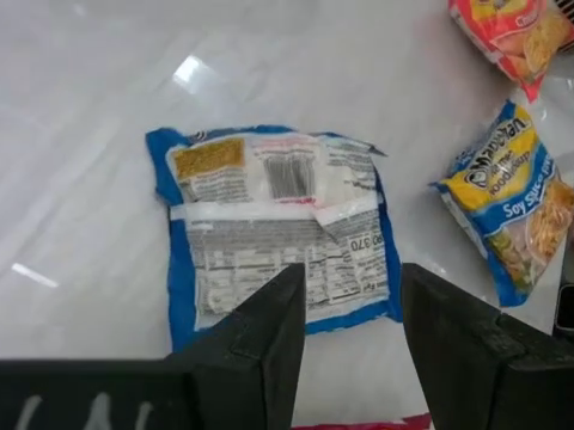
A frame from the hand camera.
Estimate the distance between the camera and the spot at pixel (501, 54). Give it in m. Roughly is fine.
About 0.32 metres.
Compute the depth of the spot at pixel (60, 303) in camera coordinates. Give it in m. Roughly is fine.
Looks like 0.17 metres.
Find the distance between the spot at pixel (243, 258) and the camera. Give it in m. Roughly is fine.
Looks like 0.19 metres.
Which one's further back, the spot at pixel (211, 135) or the spot at pixel (453, 158)?
That's the spot at pixel (453, 158).
What's the distance to the spot at pixel (280, 378) from the camera position, in m? Roughly is fine.
0.07 metres.
How much distance lies between the spot at pixel (211, 135) and the spot at pixel (243, 258), point to point, in m? Roughly is fine.
Somewhere around 0.06 metres.
How far away from the viewer does the spot at pixel (206, 203) sit, in m? Roughly is fine.
It's about 0.18 metres away.
